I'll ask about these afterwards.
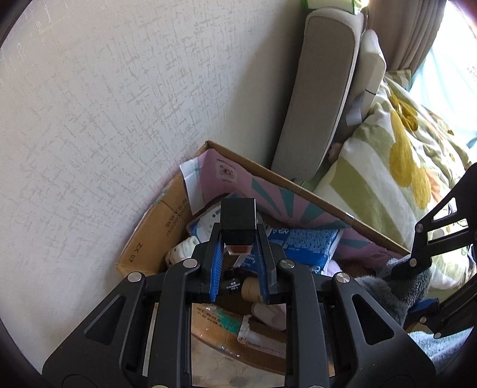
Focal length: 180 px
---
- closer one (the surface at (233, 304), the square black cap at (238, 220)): The square black cap at (238, 220)
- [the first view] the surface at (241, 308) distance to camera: 215 millimeters
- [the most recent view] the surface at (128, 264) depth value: 173 millimeters
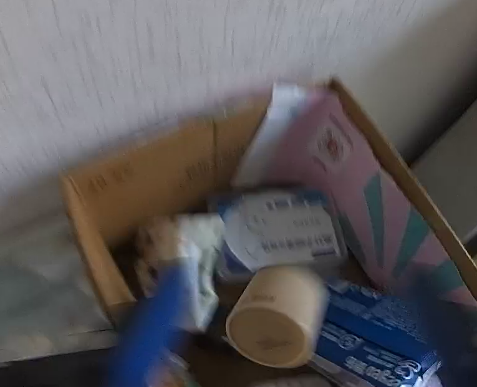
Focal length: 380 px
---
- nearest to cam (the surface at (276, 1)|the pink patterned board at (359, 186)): The surface at (276, 1)
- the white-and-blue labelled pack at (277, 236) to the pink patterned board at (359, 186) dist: 62 millimeters
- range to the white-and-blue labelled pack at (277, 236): 246 millimeters
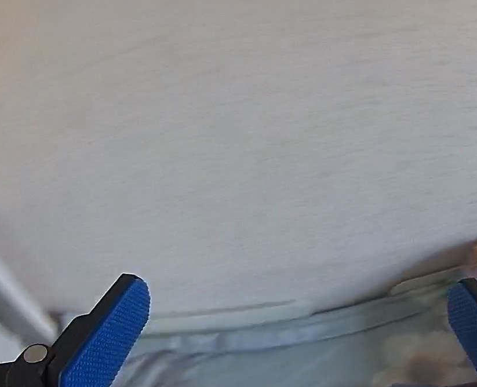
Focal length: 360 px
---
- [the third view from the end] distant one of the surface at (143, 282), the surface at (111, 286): The surface at (111, 286)
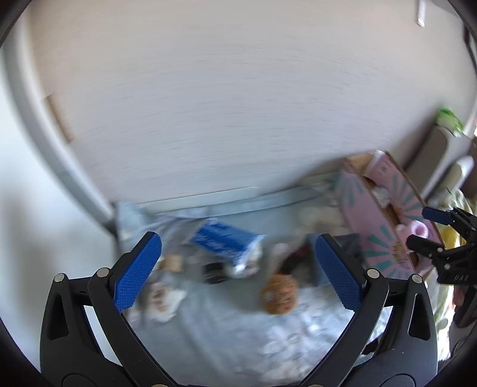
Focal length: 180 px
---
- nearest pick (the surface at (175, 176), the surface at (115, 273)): The surface at (115, 273)
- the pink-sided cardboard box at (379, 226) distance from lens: 264 millimeters
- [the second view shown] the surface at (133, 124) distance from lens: 210 millimeters
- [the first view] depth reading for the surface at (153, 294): 61 millimeters
